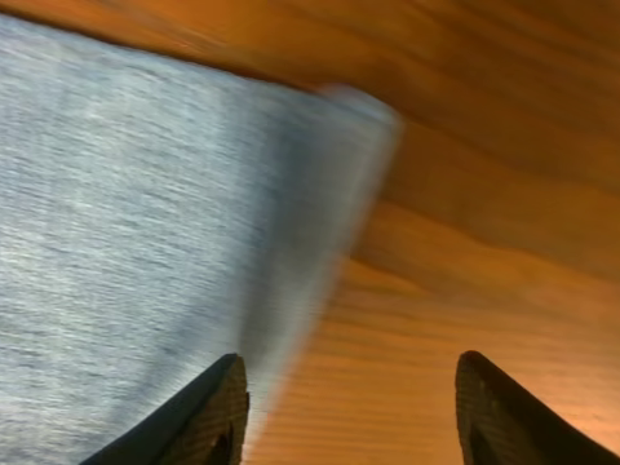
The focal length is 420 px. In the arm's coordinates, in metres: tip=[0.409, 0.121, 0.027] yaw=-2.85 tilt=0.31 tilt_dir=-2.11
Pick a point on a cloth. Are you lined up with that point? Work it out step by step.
Cloth: at (156, 182)
Where the gripper would land: (318, 315)
Offset right in the picture ~ -0.043 m
Offset up in the picture ~ 0.043 m
Picture right, in the arm's axes = (cos(yaw), sin(yaw)) = (cos(-2.85), sin(-2.85)) = (-0.958, -0.287)
Picture up, in the arm's axes = (-sin(yaw), cos(yaw)) = (0.287, -0.958)
Move = offset right * picture right + offset up * picture up = -0.043 * (-0.958, -0.287) + 0.043 * (0.287, -0.958) = (0.054, -0.029) m
New position = tip + move = (0.409, 0.121) + (0.054, -0.029) = (0.463, 0.092) m
Distance to move = sqrt(0.054**2 + (-0.029)**2) = 0.061 m
Lined up (within 0.02 m)? 0.061 >= 0.02, so no
